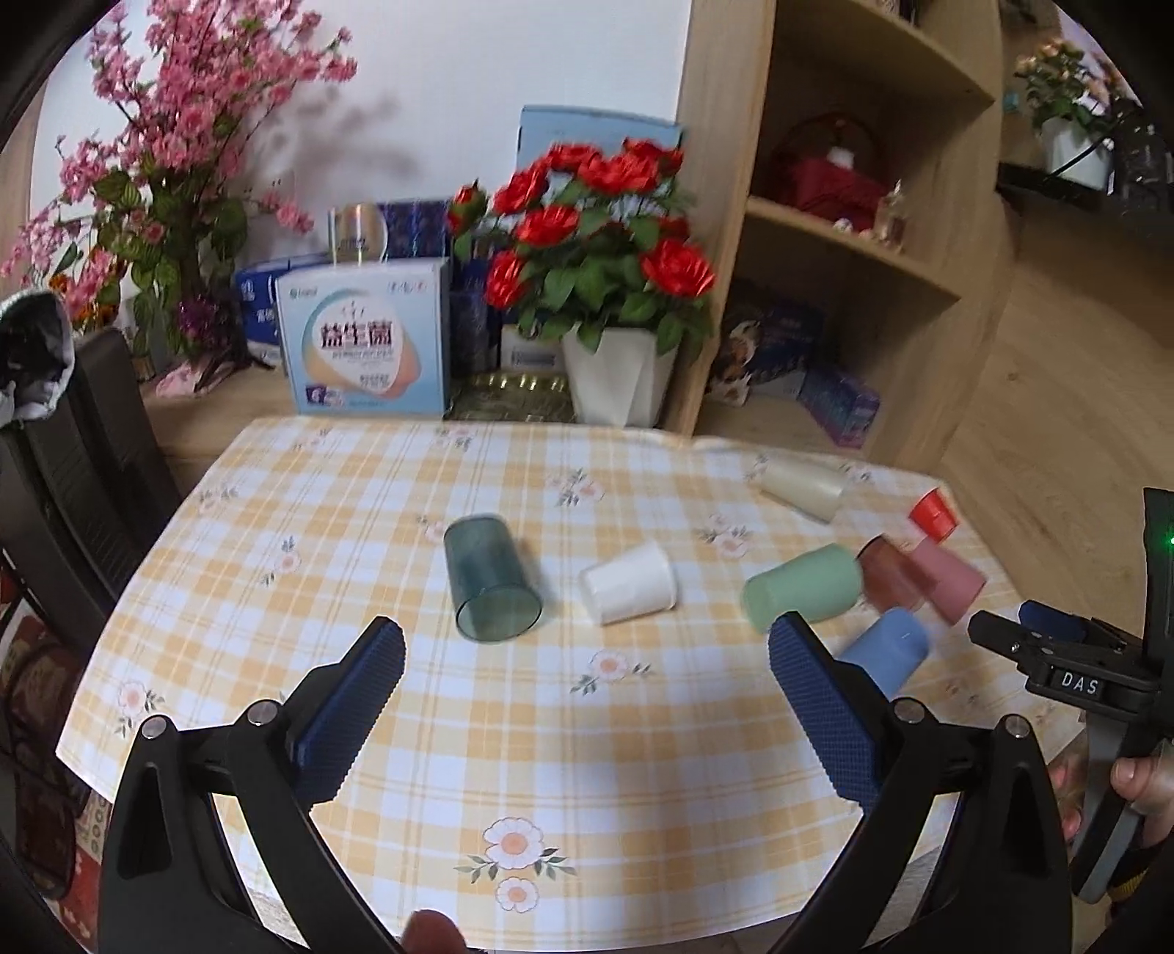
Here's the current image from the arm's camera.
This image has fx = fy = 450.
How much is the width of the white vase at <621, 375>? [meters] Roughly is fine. About 0.14 m, judging by the image.
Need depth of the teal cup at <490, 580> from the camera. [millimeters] Around 321 mm.
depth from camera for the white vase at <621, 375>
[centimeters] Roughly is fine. Around 57 cm.
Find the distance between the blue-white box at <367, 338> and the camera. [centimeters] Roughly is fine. Looks like 59 cm.
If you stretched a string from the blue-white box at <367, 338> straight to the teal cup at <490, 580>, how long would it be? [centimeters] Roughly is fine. Approximately 46 cm.
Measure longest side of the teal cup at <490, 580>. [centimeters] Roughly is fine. Maybe 11 cm.
